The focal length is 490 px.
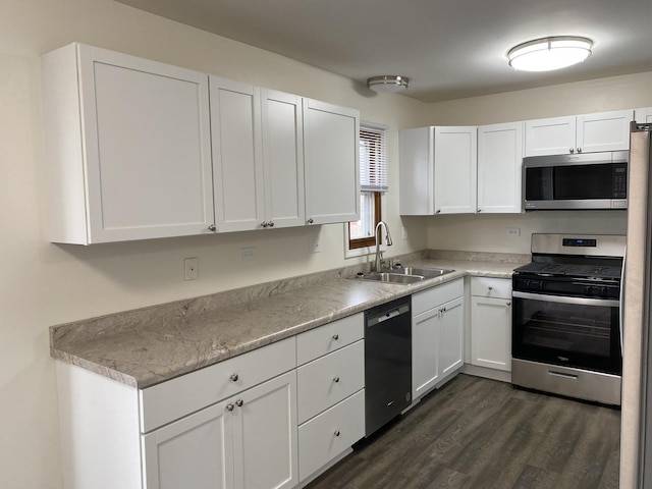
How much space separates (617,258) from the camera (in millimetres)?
3770

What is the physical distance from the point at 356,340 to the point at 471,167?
2.15 metres

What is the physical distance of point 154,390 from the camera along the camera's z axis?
169cm

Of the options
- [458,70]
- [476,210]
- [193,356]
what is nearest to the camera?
[193,356]

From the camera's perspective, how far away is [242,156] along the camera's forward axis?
95.1 inches

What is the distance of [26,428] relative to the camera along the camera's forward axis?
1.97m

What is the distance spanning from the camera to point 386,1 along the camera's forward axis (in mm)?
2270

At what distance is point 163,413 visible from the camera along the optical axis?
1.73 m

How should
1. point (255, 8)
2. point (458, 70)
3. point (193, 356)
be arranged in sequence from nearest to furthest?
point (193, 356) → point (255, 8) → point (458, 70)

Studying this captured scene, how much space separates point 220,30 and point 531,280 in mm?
2715

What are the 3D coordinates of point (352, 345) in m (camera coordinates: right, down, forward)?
(0.15, 0.56, 2.70)

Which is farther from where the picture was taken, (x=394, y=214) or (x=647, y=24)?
(x=394, y=214)

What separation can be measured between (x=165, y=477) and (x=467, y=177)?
331 centimetres

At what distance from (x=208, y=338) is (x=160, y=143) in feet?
2.80

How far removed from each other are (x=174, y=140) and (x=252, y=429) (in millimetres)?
1286

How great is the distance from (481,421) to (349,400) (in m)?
1.08

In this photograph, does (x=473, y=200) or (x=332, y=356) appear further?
(x=473, y=200)

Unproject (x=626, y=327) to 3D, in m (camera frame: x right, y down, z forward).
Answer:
(0.88, 0.24, 1.43)

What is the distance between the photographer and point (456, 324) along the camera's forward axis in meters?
3.86

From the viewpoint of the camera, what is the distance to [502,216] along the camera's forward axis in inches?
172

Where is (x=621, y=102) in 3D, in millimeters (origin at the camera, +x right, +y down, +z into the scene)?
(2271, -1091, 3742)

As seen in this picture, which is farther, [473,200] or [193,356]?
[473,200]

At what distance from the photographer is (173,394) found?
1.76m
